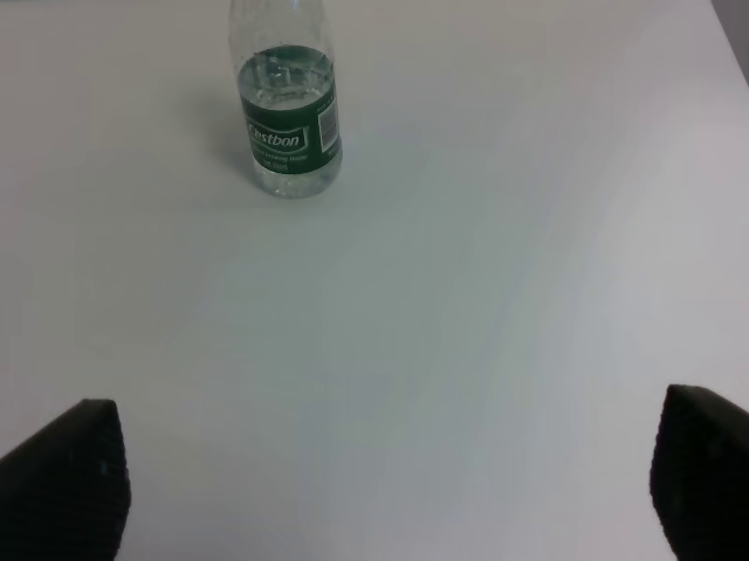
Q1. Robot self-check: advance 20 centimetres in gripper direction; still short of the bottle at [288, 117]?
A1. Yep

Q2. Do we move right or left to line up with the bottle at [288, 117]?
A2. Left

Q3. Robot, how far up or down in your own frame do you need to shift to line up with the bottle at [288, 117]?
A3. 0.7 centimetres up

